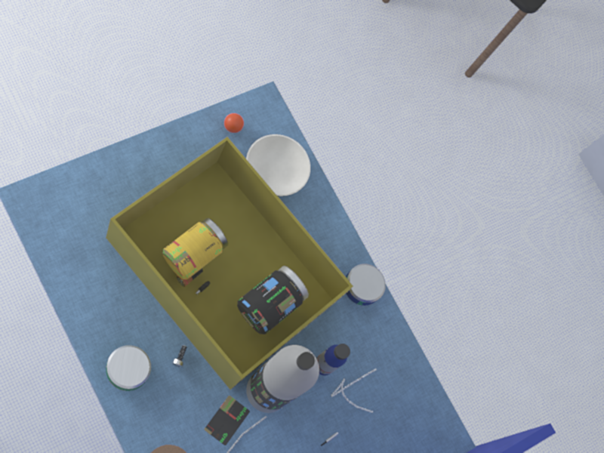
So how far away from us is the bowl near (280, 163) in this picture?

That's 2.24 m.

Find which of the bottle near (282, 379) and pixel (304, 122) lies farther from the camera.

pixel (304, 122)

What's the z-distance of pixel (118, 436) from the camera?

It's 1.98 m away.

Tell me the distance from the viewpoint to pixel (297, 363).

1.80 m or so.

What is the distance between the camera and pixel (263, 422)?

The camera is 2.06 m from pixel (263, 422).

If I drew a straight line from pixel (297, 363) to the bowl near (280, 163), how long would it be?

I'd say 0.59 m.

